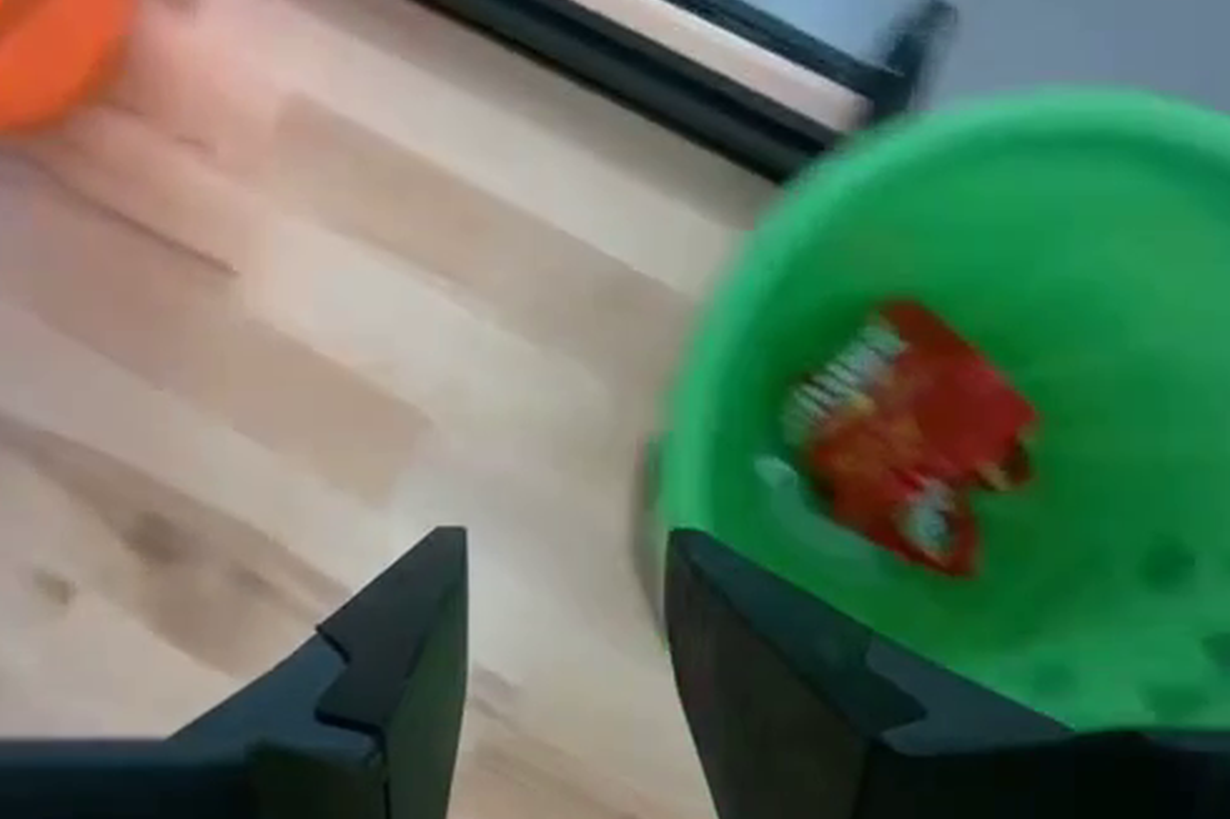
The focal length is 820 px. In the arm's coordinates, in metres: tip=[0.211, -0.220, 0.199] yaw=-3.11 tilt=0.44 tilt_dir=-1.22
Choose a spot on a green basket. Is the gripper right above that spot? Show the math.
Green basket: at (1090, 219)
Where the gripper would land: (616, 516)
Offset right in the image ≈ 0.119 m
Offset up in the image ≈ 0.077 m
Image right, in the arm's axes = (cos(yaw), sin(yaw)) = (cos(-3.11), sin(-3.11)) = (-1.000, -0.032)
Image up, in the arm's axes = (-sin(yaw), cos(yaw)) = (0.032, -1.000)
Move = offset right × image right + offset up × image up = 0.119 × (-1.000, -0.032) + 0.077 × (0.032, -1.000) = (-0.117, -0.081) m
New position = tip + move = (0.211, -0.220) + (-0.117, -0.081) = (0.094, -0.301) m
Distance to move = √((-0.117)² + (-0.081)²) = 0.142 m
Lined up (within 0.02 m)? 0.142 ≥ 0.02, so no
